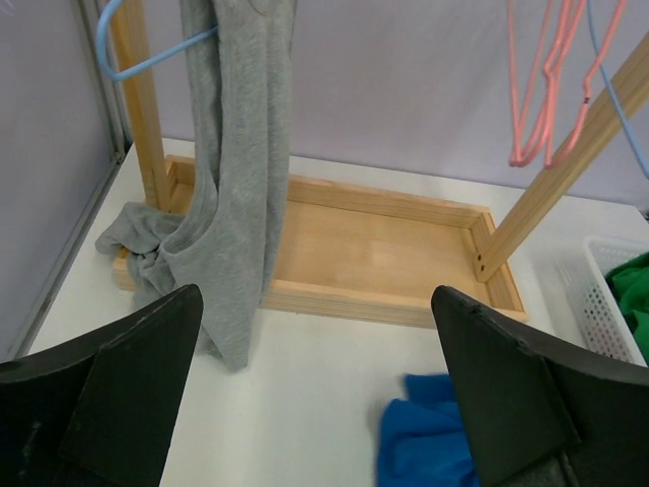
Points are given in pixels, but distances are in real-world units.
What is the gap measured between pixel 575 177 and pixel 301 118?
0.45 m

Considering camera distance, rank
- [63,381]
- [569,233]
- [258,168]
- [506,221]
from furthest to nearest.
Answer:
[569,233] → [506,221] → [258,168] → [63,381]

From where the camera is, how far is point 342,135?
755 millimetres

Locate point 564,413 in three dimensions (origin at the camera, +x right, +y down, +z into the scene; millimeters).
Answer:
(44, 31, 73)

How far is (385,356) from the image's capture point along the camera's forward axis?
0.54 meters

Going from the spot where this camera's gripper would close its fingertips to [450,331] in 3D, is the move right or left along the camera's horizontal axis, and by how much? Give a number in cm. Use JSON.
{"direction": "right", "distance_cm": 4.5}

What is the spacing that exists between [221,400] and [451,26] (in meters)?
0.63

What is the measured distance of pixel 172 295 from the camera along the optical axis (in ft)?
0.43

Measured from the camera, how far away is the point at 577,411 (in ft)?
0.23

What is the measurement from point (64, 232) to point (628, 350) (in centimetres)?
79.5

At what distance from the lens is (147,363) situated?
4.15 inches

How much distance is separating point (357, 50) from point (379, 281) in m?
0.37

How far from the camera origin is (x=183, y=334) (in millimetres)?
131

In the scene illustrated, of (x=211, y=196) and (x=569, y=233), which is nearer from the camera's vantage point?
(x=211, y=196)

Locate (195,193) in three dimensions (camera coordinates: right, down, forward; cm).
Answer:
(-11.4, -4.7, 34.3)

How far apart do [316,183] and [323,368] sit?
310 millimetres

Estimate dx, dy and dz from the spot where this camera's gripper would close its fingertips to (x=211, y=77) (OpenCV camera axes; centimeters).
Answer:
(-8.5, -14.7, 14.8)

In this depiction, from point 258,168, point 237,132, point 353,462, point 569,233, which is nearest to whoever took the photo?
point 237,132

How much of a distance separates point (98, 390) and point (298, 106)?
68.2cm

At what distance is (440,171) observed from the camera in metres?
0.83

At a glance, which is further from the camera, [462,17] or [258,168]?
[462,17]

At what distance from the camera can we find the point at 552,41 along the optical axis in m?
0.63

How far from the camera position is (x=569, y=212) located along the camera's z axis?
33.17 inches

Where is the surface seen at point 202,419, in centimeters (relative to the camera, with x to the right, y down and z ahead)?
(-14.0, 19.5, 44.4)

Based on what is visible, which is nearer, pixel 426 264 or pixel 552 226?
pixel 426 264

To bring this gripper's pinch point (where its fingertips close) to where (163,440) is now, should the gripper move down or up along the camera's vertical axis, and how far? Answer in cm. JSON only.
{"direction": "down", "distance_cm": 3.8}

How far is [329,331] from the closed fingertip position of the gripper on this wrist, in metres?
0.41
